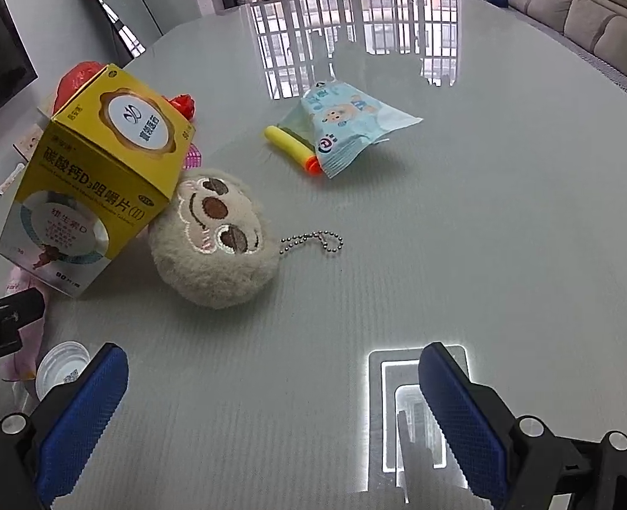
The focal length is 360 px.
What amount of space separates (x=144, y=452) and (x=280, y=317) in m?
0.093

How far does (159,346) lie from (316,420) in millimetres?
89

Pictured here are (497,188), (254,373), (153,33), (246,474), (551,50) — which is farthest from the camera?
(153,33)

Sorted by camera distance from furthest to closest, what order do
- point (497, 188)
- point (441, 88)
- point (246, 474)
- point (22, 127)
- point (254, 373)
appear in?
point (22, 127) > point (441, 88) > point (497, 188) > point (254, 373) > point (246, 474)

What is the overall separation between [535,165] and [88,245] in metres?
0.301

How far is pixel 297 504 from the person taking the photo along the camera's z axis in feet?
0.381

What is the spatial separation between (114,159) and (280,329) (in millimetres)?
108

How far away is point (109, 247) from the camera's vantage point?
162 mm

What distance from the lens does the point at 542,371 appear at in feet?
0.452

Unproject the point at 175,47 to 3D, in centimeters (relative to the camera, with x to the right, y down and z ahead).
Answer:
(-26.7, -42.2, 60.5)

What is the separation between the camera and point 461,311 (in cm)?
16.5

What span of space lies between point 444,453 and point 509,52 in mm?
523

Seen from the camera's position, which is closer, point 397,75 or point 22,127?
point 397,75

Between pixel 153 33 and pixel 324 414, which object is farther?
pixel 153 33

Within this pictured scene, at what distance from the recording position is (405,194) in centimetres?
22.4

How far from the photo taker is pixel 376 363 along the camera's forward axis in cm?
15.4

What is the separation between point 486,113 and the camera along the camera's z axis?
0.287 metres

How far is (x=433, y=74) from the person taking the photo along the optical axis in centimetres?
35.1

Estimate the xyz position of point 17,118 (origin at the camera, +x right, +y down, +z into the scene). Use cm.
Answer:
(-115.3, -55.6, 99.9)

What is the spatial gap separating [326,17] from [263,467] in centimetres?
70.6

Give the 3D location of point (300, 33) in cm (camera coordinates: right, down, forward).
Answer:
(-1.2, -36.7, 52.0)

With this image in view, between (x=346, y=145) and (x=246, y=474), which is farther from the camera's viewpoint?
(x=346, y=145)

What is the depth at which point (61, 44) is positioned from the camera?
1210 mm
